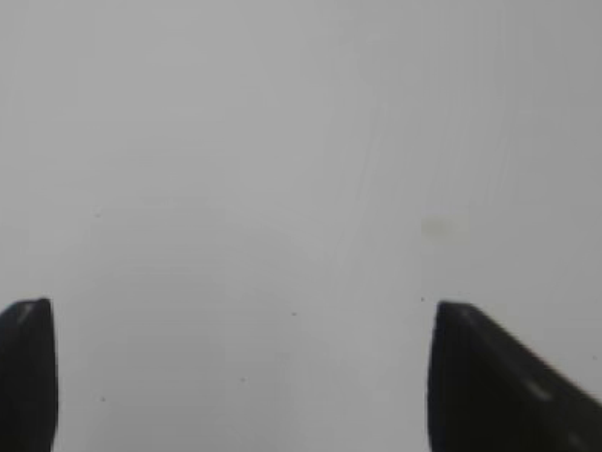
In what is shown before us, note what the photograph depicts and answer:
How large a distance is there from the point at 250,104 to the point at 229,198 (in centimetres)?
8.0

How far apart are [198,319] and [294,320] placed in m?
0.049

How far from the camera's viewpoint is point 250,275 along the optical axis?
0.404 m

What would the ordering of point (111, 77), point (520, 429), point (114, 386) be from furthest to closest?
point (111, 77), point (114, 386), point (520, 429)

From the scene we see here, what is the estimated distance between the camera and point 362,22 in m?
0.536

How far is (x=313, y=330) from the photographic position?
1.262 feet

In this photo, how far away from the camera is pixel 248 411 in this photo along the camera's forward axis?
358 mm

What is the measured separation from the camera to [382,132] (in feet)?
1.536

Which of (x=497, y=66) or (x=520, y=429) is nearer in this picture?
(x=520, y=429)

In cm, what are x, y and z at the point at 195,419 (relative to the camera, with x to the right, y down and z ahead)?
(-4.9, 8.9, 35.6)

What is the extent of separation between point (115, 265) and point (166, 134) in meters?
0.102

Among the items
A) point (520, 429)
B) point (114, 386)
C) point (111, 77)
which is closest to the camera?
point (520, 429)

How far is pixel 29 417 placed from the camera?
0.353 feet

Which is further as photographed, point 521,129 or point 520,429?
point 521,129

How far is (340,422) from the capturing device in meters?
0.356

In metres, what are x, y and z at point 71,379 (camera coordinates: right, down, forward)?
(-0.112, 0.074, 0.367)

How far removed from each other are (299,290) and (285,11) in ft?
0.791

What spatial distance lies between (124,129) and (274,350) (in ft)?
0.601

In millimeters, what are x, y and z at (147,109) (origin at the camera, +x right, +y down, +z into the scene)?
(-100, -76, 482)

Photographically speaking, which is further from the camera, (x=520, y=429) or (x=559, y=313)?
(x=559, y=313)

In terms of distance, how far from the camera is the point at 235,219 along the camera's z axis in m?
0.426

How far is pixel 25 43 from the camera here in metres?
0.525

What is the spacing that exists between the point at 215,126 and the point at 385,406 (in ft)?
0.670
